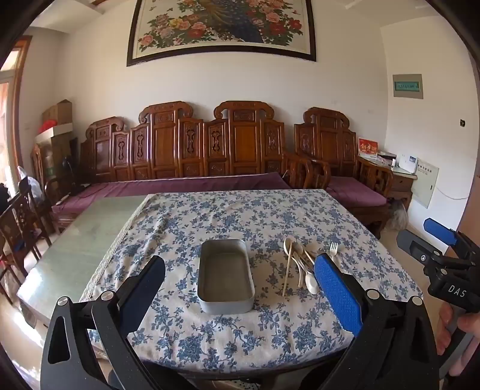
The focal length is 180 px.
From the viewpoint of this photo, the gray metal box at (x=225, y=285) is 42.9 centimetres away.
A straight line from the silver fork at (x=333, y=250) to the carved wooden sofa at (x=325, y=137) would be 137.3 centimetres long.
